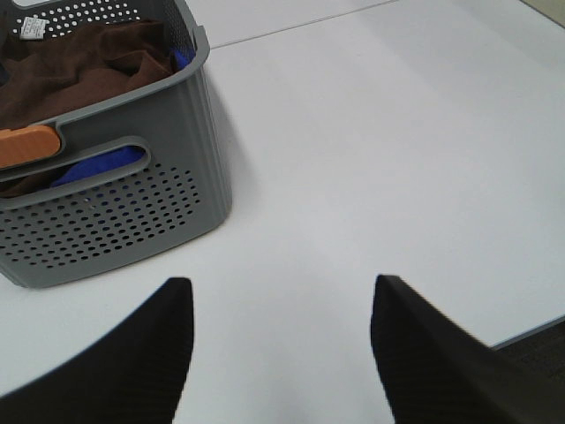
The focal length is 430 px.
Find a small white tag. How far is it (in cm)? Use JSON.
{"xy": [33, 26], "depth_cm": 55.5}
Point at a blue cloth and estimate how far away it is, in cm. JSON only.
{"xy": [101, 163], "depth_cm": 34.1}
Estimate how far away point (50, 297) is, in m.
0.424
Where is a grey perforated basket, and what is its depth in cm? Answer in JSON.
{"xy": [131, 220], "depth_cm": 38.8}
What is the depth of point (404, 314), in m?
0.095
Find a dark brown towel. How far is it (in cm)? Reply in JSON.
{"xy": [83, 76], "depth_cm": 48.8}
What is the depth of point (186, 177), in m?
0.378
